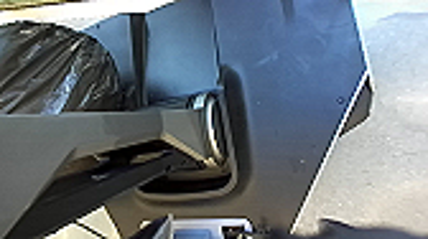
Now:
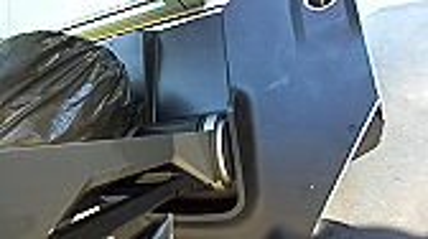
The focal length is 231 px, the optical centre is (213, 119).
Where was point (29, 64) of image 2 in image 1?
[9, 58]
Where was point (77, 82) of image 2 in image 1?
[61, 73]
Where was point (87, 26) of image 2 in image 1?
hidden
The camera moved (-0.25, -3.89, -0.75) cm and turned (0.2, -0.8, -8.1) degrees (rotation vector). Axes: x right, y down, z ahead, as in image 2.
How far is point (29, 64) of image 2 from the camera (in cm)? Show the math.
Match in image 1: (9, 58)
Lens distortion: small
Corrected for the turn = (9, 58) rotated by (-0.2, 0.8, 8.1) degrees = (25, 32)
Disparity in y = 32 − 64 = -32 px
Pixels from centre = 32 − 119 = -87 px
Depth = (focal length × move down − pixels from centre × move ahead) / disparity = (231 × (-3.89) − (-87) × (-0.75)) / (-32) = (-898.59 − 65.25) / (-32) = -963.84 / (-32) = 30.1 cm
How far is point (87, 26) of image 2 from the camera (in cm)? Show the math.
Match in image 1: hidden, so can't triangulate
Depth ≈ 85.9 cm
